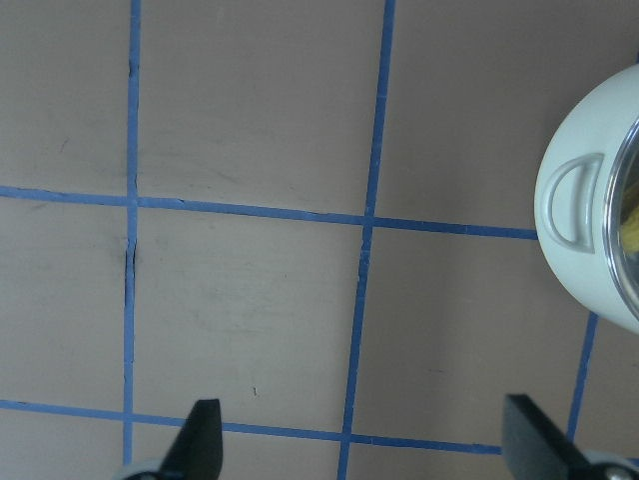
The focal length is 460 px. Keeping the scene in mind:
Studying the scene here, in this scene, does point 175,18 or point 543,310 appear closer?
point 175,18

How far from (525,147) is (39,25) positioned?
19.16 inches

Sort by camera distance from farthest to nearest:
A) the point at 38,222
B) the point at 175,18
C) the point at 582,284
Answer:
the point at 38,222 → the point at 175,18 → the point at 582,284

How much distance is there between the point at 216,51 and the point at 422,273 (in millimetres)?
299

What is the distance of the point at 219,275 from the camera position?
18.87 inches

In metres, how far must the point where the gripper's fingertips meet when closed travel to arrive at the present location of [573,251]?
0.288

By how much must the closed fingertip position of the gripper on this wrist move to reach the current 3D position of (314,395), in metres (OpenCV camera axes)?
(-0.023, 0.110, 0.337)

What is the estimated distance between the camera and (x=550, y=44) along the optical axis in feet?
1.428

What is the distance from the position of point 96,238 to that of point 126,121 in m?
0.124

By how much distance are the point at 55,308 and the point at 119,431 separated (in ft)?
0.501

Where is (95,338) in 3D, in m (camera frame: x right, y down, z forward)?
(-0.245, 0.106, 0.494)

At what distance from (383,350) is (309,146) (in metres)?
0.225

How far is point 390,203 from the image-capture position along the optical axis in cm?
46.3

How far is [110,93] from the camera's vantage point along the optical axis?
453 millimetres

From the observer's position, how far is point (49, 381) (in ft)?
1.653

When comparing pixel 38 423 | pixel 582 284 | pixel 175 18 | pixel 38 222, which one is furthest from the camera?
pixel 38 423

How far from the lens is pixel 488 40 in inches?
17.19

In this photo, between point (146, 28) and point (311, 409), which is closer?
point (146, 28)

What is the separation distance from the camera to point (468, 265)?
471mm

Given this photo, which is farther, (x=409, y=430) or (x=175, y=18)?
(x=409, y=430)

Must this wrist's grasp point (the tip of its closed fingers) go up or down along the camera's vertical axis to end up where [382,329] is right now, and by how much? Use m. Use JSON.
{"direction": "down", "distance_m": 0.036}

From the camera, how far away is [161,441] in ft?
1.678

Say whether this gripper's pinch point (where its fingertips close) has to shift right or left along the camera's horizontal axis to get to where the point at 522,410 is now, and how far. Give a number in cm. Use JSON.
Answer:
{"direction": "right", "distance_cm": 4.5}

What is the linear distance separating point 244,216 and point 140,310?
5.94 inches

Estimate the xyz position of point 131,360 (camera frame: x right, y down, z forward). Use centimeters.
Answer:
(-20.7, 13.1, 49.7)

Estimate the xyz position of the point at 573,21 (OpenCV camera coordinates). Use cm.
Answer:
(23.4, -20.4, 43.2)

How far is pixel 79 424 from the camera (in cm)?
51.1
